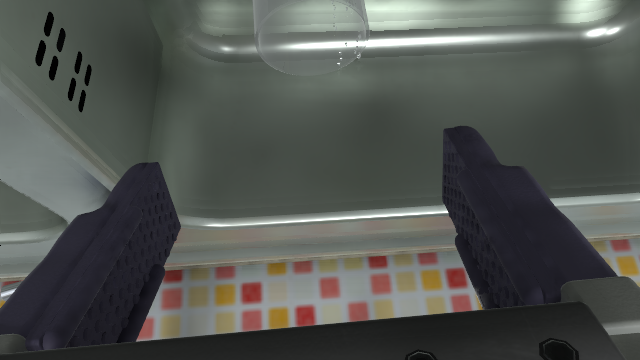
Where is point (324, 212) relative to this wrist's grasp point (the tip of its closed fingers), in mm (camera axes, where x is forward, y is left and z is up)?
(195, -9, -26)

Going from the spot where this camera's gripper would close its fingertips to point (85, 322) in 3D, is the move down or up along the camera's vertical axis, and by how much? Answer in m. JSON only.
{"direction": "down", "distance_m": 0.032}

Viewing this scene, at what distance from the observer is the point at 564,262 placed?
84 millimetres

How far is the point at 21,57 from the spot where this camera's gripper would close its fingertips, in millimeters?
119

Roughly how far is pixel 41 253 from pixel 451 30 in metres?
0.399

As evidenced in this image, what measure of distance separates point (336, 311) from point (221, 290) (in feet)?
0.366

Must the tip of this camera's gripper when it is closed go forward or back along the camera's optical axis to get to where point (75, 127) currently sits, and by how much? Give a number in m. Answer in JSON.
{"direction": "forward", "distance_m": 0.054}

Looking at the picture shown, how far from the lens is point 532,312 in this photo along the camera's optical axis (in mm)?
64

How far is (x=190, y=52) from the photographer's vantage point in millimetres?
368

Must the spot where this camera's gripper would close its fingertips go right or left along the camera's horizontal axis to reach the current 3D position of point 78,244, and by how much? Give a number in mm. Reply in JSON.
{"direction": "left", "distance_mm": 55}

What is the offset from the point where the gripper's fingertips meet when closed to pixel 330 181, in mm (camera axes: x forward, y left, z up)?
(203, -14, -1)

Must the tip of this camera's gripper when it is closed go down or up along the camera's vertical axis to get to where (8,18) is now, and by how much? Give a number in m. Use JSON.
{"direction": "up", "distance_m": 0.059}

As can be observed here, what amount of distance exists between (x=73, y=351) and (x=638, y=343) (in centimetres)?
8.8

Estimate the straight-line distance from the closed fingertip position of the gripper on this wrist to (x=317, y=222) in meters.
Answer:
0.197

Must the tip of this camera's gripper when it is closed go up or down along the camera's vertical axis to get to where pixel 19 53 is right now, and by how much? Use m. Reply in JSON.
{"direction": "up", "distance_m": 0.048}

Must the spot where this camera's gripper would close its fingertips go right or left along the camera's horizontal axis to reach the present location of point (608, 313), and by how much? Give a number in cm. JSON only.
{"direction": "right", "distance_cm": 5.2}

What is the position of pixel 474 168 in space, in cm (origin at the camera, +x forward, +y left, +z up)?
(11.9, -4.2, 0.3)

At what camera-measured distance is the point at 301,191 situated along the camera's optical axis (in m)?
0.353

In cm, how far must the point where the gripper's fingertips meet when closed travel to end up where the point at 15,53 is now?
11.9

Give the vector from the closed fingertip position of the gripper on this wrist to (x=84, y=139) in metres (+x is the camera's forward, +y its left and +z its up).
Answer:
(0.063, 0.110, 0.020)
